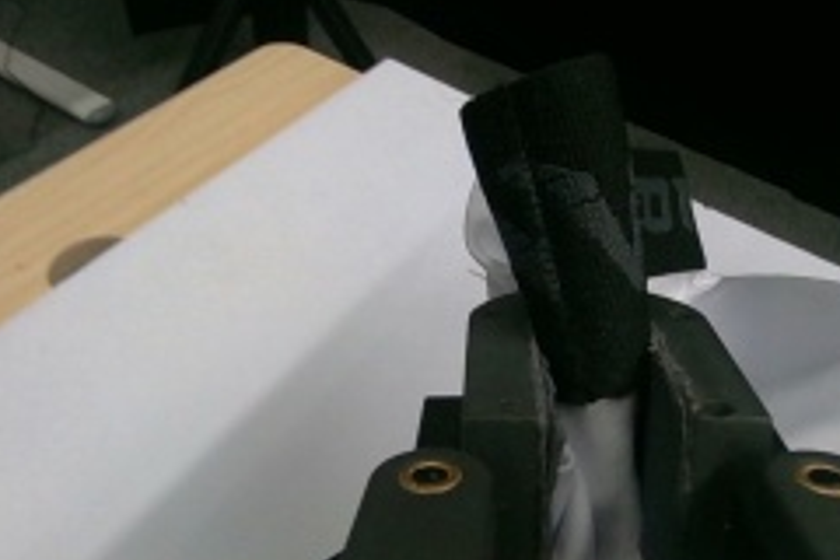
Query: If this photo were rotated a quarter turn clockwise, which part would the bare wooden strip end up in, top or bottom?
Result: top
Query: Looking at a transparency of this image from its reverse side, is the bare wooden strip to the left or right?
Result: right
